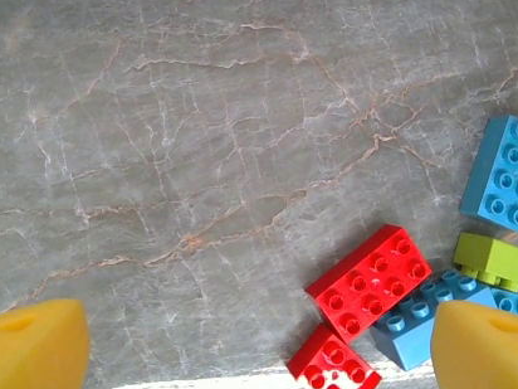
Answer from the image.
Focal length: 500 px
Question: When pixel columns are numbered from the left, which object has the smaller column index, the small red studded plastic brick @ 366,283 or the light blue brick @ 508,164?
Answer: The small red studded plastic brick

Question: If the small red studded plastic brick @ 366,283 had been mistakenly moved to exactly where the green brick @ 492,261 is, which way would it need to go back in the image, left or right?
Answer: Left

